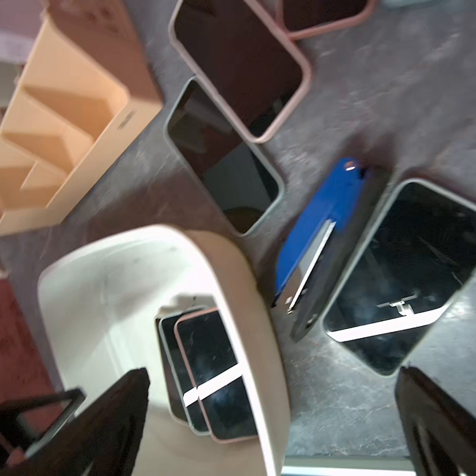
How close are the fingertips to the pink case at column 277, row 32, distance-wise, in millimeters? 238
To center the gripper on the phone at column 200, row 331, go left or right? left
